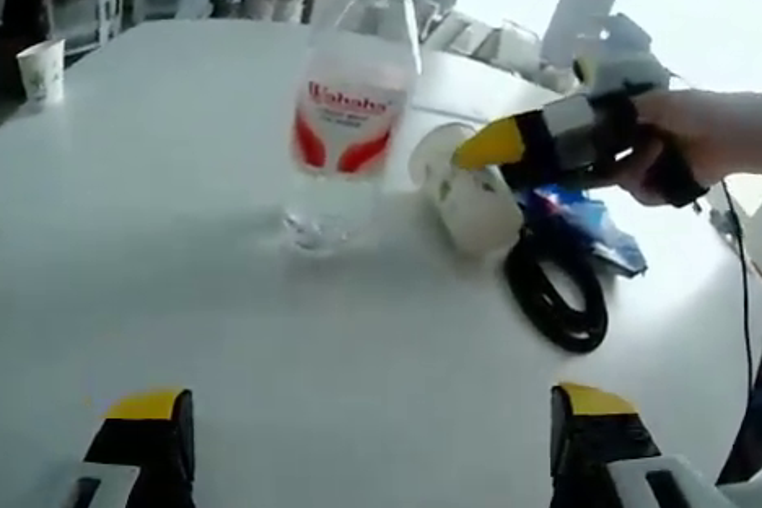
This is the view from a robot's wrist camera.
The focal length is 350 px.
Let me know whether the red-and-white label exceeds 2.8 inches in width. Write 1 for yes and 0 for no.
0
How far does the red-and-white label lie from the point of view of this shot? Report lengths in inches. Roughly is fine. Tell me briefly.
Roughly 6 inches from the viewpoint.
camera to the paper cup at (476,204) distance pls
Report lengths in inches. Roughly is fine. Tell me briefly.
Looks like 9 inches.
